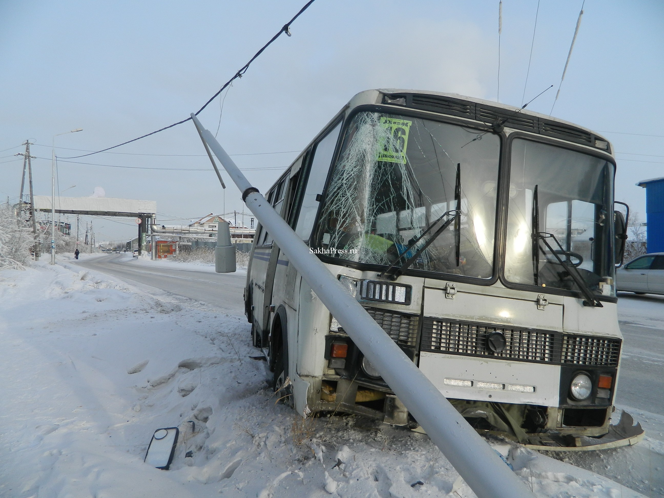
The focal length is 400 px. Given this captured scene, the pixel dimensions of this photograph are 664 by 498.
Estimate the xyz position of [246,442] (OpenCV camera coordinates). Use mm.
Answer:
(-691, 1558, 3242)

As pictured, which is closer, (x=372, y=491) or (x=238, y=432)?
(x=372, y=491)

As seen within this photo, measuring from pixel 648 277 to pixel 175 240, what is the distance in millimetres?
51213

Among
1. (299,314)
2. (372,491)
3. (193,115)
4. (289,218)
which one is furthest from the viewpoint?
(289,218)

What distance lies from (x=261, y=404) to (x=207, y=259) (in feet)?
122

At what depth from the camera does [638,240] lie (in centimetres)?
3209

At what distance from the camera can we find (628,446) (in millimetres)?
3428

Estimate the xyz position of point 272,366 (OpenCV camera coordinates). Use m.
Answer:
(-0.64, 1.26, 4.31)

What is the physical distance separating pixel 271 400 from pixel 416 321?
202 centimetres

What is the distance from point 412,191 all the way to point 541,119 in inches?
51.3

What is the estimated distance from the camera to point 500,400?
2904mm

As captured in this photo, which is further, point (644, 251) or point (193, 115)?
point (644, 251)

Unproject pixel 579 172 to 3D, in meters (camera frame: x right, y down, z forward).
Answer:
(2.07, -0.64, 3.38)

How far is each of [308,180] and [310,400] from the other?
205cm

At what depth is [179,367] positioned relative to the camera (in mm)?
5285

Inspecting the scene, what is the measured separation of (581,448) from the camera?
3.18 meters

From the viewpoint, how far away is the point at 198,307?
11234mm

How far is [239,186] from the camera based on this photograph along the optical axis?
209cm

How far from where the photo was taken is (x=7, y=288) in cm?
1437

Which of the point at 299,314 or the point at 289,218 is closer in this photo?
the point at 299,314

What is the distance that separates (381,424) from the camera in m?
3.57

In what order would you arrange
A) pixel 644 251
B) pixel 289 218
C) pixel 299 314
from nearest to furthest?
pixel 299 314 < pixel 289 218 < pixel 644 251

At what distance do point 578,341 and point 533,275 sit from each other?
1.98ft
